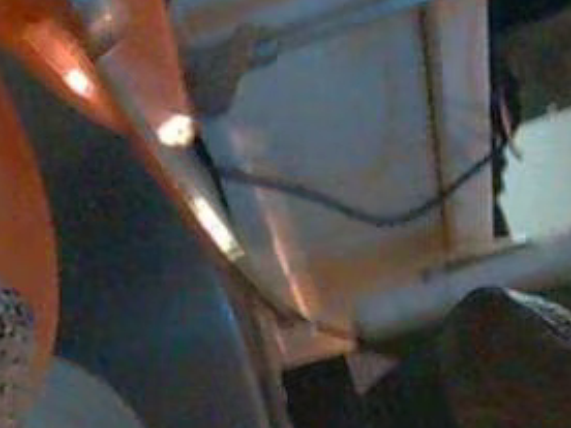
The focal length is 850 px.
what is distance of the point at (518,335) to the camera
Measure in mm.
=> 94 millimeters from the camera.
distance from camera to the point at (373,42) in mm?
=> Estimated at 621 millimeters.
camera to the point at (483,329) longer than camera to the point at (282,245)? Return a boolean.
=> false
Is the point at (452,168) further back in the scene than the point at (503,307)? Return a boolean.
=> true
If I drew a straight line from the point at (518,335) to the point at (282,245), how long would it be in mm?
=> About 702 millimeters apart.
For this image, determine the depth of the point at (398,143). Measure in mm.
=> Somewhere near 714 millimeters.
